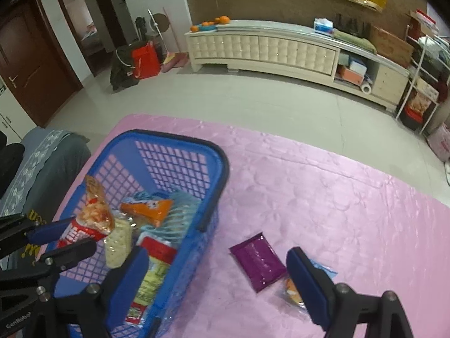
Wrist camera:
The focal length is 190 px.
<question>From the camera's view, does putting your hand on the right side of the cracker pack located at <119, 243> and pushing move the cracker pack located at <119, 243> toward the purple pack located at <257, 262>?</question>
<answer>no</answer>
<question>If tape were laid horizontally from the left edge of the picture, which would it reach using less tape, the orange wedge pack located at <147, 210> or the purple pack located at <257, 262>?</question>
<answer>the orange wedge pack</answer>
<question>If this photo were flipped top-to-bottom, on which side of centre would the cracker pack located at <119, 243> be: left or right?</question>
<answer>left</answer>
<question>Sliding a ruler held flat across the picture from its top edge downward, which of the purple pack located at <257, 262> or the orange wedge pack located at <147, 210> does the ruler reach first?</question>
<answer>the orange wedge pack</answer>
